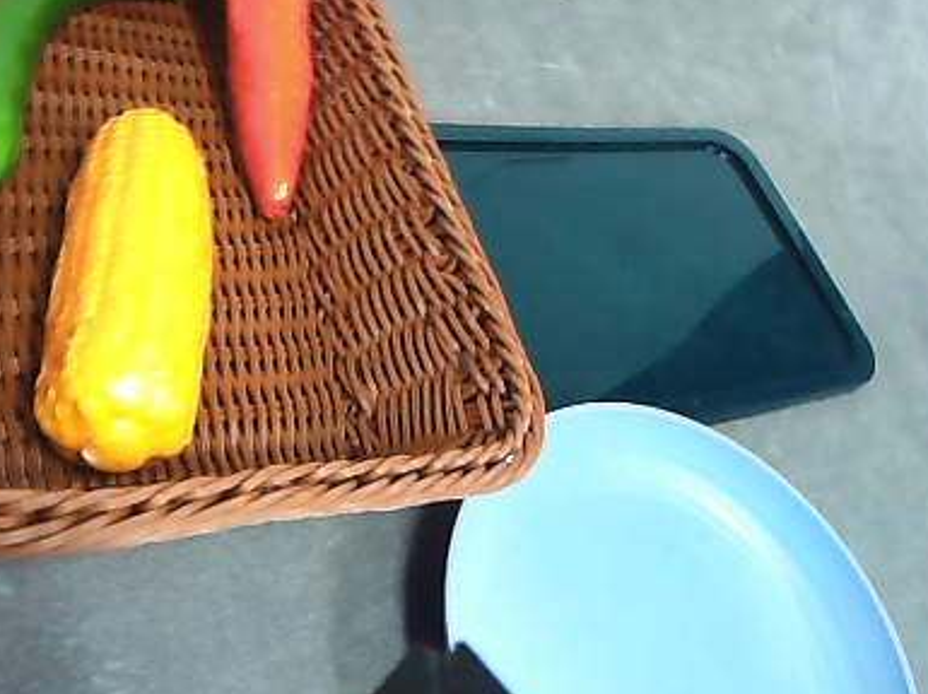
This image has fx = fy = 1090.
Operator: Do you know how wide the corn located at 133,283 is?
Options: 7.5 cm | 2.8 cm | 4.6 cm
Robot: 4.6 cm
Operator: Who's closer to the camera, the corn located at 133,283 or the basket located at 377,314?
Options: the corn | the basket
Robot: the corn
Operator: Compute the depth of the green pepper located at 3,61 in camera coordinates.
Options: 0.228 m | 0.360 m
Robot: 0.360 m
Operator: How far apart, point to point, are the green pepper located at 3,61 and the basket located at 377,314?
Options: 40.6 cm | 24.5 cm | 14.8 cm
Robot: 14.8 cm
